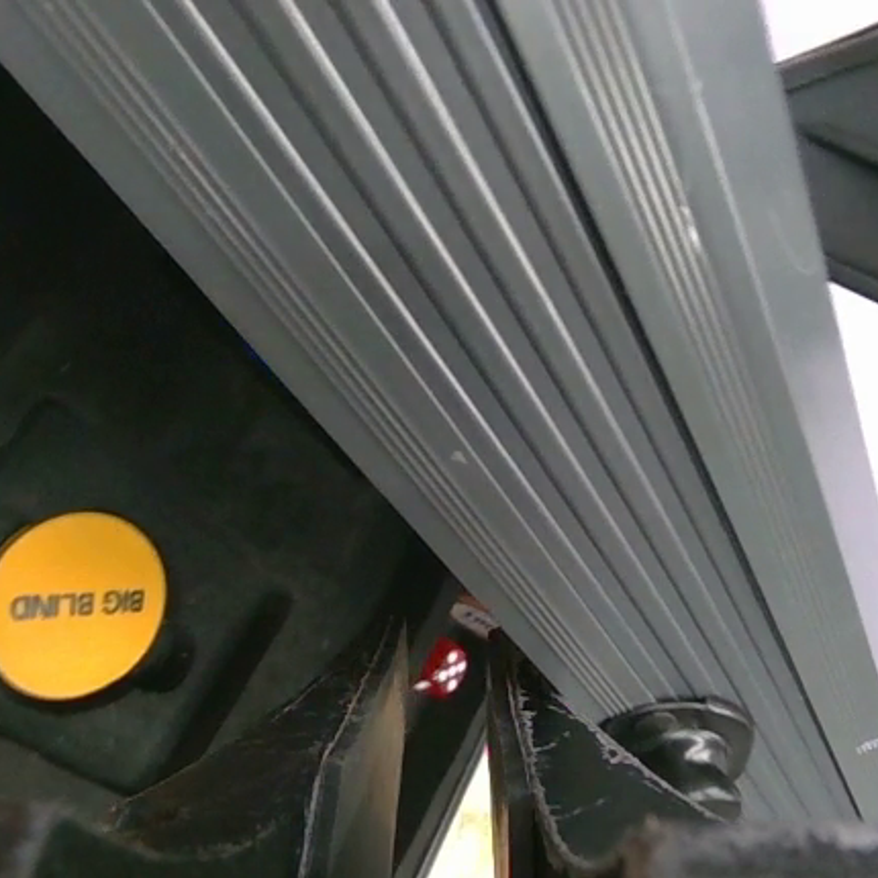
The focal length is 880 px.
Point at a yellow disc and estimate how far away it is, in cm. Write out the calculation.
Pixel: (74, 591)
Edge pixels: (72, 513), (72, 699)
Span in the image = 699 − 513 = 186 px
Physical span ≈ 4.6 cm
Depth = focal length × physical span / span in the image = 880 × 4.6 / 186 = 21.8 cm
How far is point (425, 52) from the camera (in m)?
0.07
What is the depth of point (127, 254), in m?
0.21
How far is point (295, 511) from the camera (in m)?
0.26
